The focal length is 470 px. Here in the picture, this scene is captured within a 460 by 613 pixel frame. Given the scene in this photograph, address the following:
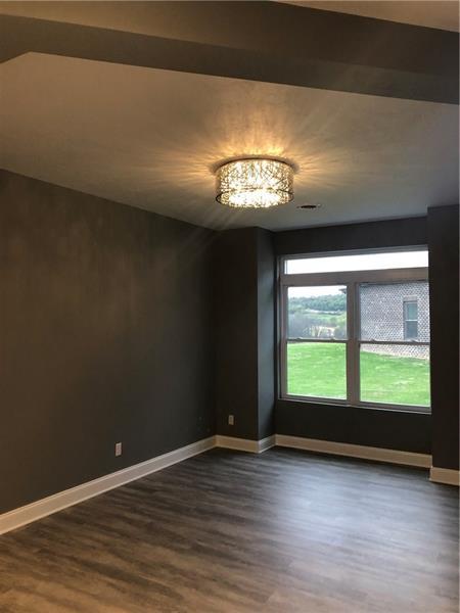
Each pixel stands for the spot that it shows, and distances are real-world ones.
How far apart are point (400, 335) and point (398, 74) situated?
3.80 meters

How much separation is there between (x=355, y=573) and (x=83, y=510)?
2.08m

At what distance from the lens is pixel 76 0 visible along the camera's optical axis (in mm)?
1319

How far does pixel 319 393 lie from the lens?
215 inches

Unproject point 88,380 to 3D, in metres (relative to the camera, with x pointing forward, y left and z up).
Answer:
(3.95, 1.18, -0.62)

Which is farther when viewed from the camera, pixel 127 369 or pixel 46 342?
pixel 127 369

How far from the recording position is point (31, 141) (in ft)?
9.15

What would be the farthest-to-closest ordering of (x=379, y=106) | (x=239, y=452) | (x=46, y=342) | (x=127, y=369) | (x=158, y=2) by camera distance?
(x=239, y=452)
(x=127, y=369)
(x=46, y=342)
(x=379, y=106)
(x=158, y=2)

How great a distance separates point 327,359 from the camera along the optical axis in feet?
17.8

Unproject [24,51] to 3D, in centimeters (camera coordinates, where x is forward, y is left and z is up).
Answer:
(144, 63, 78)

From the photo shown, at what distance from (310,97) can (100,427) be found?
311cm

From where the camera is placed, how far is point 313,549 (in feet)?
9.97

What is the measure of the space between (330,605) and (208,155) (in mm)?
2646

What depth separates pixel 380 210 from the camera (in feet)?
15.1

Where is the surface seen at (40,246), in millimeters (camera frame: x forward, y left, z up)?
(3582, 1433, 452)

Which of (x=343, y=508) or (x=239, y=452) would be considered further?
(x=239, y=452)

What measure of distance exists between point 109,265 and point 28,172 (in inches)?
42.7

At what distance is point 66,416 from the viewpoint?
375 centimetres

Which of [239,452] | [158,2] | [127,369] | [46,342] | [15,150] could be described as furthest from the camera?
[239,452]

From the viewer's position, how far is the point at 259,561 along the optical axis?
289 centimetres

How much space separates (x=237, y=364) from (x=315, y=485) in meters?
1.71

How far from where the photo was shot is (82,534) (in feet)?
10.7
